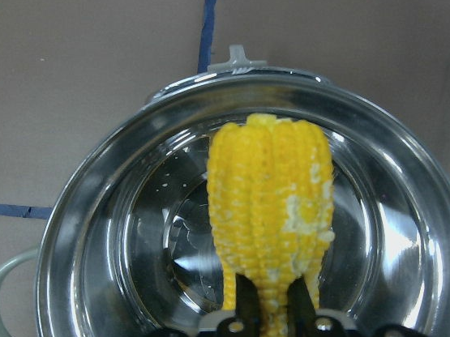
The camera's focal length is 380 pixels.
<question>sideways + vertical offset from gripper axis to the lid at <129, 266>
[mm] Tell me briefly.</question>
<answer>Move 91 mm to the left and 30 mm down.</answer>
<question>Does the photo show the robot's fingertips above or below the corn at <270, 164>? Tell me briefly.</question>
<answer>The robot's fingertips appear below the corn at <270, 164> in the photo.</answer>
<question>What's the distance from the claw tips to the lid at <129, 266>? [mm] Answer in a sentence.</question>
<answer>Measured at the fingertips, my distance to the lid at <129, 266> is 144 mm.</answer>
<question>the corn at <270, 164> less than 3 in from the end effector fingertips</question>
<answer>Yes</answer>
